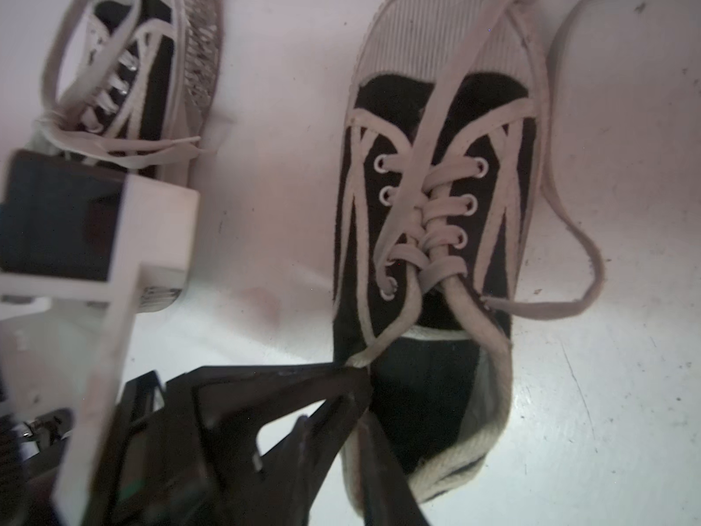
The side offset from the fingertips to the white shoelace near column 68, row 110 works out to 6.4 inches left.
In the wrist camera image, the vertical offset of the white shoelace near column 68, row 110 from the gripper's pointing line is 3.4 inches up.
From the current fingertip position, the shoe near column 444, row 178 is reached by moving 1.7 inches right, 2.5 inches up and 2.5 inches forward.
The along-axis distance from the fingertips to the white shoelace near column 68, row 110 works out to 5.1 inches.
